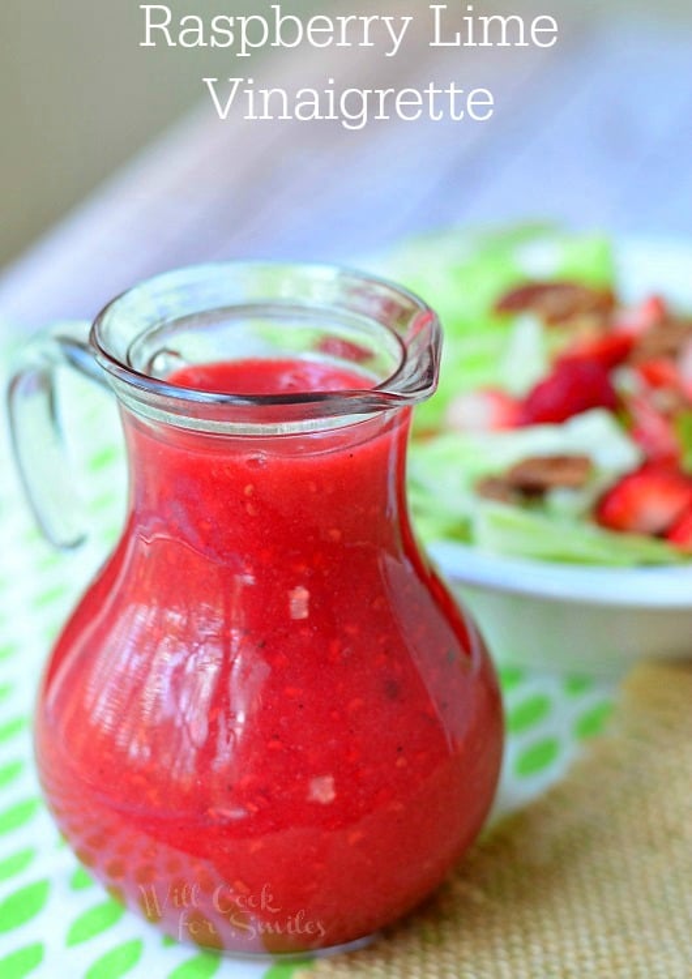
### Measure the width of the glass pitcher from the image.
About 6.4 cm.

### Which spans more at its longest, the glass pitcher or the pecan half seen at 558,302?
The glass pitcher.

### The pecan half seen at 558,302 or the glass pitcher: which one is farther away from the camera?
The pecan half.

